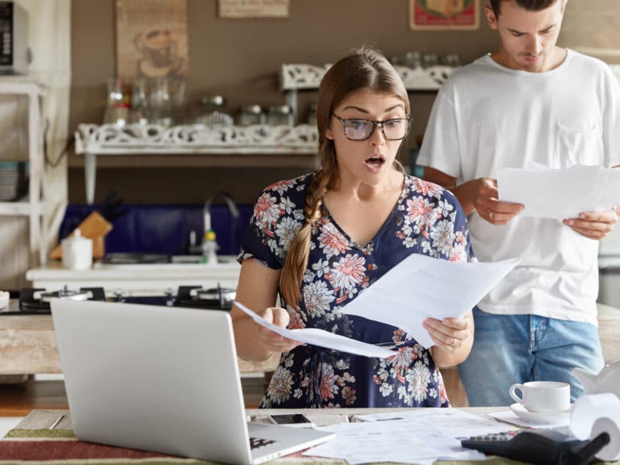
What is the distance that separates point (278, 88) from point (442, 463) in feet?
11.6

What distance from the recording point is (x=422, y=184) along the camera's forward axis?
185cm

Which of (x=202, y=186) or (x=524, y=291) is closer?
(x=524, y=291)

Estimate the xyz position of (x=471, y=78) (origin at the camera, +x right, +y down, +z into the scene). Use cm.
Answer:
(42, -40, 215)

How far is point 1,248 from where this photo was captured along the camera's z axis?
4309 mm

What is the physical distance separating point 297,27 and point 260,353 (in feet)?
10.3

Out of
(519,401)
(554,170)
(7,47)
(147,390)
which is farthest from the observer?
(7,47)

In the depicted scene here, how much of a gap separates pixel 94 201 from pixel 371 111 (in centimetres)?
313

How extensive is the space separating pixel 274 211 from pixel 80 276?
236 cm

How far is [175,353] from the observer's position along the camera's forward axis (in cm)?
114

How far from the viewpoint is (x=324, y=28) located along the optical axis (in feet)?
14.8

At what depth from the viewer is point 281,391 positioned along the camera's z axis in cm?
174

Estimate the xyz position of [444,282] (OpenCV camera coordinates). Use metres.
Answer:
(0.21, 0.08, 1.31)

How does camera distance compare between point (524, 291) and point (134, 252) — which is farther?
point (134, 252)

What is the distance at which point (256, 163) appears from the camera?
424 centimetres

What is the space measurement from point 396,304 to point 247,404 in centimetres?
121

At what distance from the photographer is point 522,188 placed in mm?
1834

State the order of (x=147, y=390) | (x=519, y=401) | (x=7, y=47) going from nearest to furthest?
1. (x=147, y=390)
2. (x=519, y=401)
3. (x=7, y=47)

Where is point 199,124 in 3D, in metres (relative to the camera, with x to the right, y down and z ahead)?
(-0.56, -0.55, 4.16)

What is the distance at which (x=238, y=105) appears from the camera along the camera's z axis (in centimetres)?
451

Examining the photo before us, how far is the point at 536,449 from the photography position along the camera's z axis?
1167 millimetres

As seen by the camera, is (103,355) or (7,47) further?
(7,47)

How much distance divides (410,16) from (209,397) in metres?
3.75
